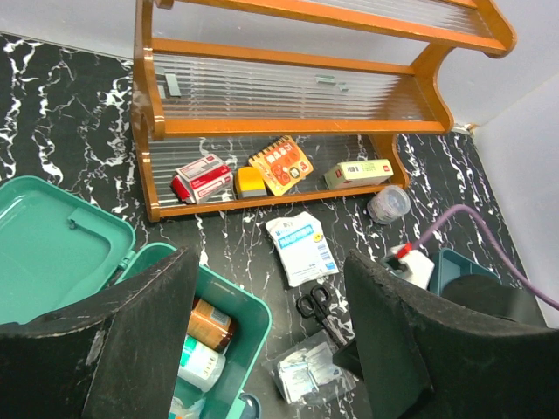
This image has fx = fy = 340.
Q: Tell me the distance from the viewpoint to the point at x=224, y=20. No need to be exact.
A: 22 inches
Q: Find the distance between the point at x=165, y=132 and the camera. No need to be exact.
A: 14 inches
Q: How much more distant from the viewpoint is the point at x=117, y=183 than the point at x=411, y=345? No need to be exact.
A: 16 inches
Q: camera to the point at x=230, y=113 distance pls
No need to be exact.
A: 17 inches
